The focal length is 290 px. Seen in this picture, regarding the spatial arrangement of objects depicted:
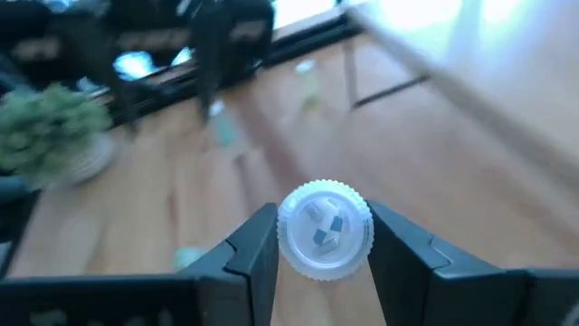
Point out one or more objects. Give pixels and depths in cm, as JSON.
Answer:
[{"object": "pale capped bottle", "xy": [323, 227], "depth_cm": 9.1}]

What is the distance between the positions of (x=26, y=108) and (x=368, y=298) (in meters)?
0.485

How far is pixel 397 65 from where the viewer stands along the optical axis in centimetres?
50.9

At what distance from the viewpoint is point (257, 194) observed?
0.379m

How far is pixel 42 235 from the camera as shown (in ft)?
1.347

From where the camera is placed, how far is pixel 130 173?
46.6 centimetres

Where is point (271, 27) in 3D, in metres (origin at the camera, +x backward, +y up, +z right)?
(-0.238, 0.110, -0.019)

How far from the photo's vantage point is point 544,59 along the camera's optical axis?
215mm

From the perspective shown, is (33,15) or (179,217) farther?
(179,217)

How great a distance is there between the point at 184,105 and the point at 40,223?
11.64 inches

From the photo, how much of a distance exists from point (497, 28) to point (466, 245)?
0.655 feet

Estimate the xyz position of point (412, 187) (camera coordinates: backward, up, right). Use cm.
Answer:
(-33.6, -2.8, 13.4)

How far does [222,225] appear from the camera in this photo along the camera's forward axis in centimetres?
35.7

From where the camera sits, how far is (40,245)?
1.304ft

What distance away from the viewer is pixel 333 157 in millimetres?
395

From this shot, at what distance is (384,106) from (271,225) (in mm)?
399

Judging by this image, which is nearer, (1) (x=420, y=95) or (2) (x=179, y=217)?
(2) (x=179, y=217)

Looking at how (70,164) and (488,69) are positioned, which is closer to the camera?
(488,69)
